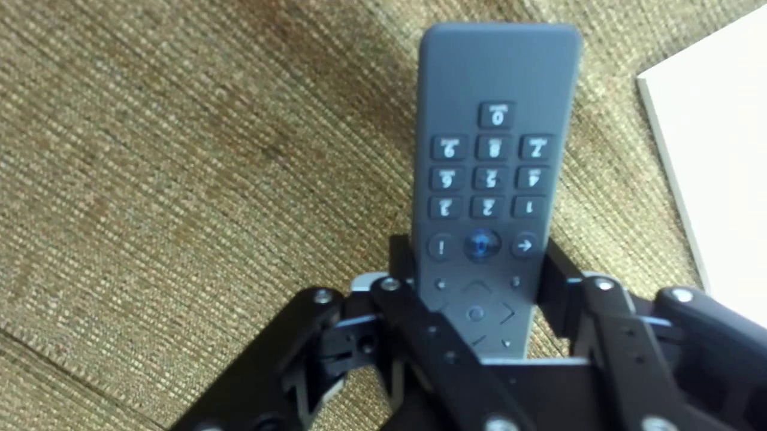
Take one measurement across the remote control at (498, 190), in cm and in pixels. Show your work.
Actual span: about 4.4 cm
Endpoints: (414, 178), (553, 198)
Apparent span = sqrt((553 - 414)^2 + (198 - 178)^2) = 140 px
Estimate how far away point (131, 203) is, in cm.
17.2
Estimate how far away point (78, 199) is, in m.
0.169
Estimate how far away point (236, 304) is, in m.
0.191
